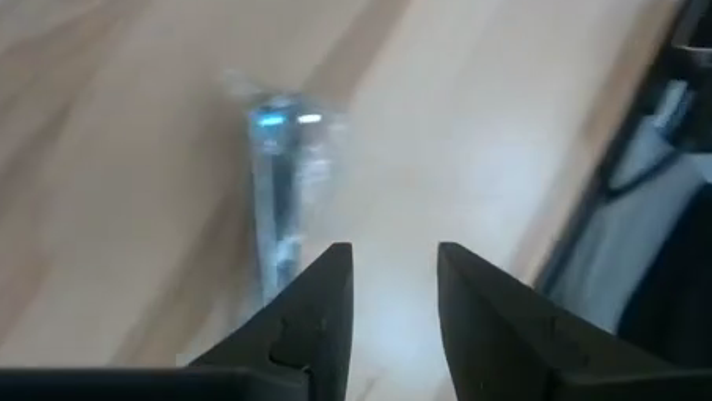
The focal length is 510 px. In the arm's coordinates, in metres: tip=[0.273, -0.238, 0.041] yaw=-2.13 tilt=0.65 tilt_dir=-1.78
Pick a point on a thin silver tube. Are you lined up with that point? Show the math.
Thin silver tube: pixel (275, 195)
Where the gripper would land if lowered straight down: (291, 222)
Gap right in the image ≈ -0.005 m
Gap up in the image ≈ 0.008 m
Image right, in the arm's axes = (cos(yaw), sin(yaw)) = (cos(-2.13), sin(-2.13)) = (-0.531, -0.848)
Image up, in the arm's axes = (-sin(yaw), cos(yaw)) = (0.848, -0.531)
Move = gap right × image right + gap up × image up = -0.005 × (-0.531, -0.848) + 0.008 × (0.848, -0.531) = (0.009, 0.000) m
Goal = tip + move = (0.273, -0.238) + (0.009, 0.000) = (0.282, -0.238) m
Distance to move = √(0.009² + 0.000²) = 0.009 m
Lined up (within 0.02 m)? 0.009 < 0.02, so yes
